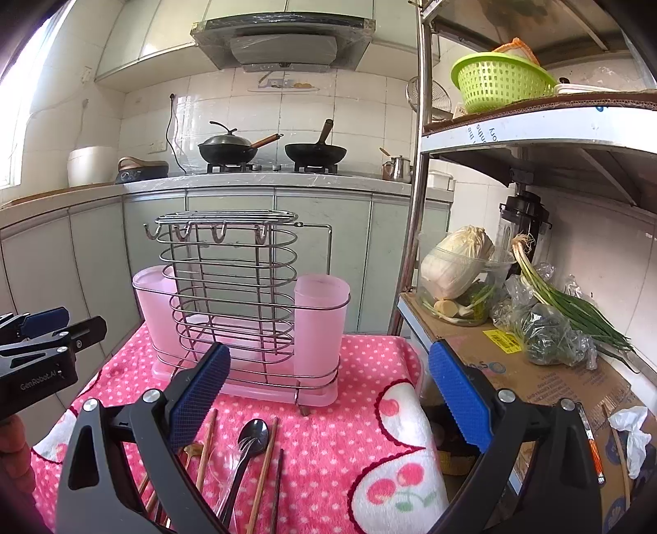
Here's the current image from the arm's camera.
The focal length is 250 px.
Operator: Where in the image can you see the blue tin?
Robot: blue tin not found
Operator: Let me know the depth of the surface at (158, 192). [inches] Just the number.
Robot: 35.6
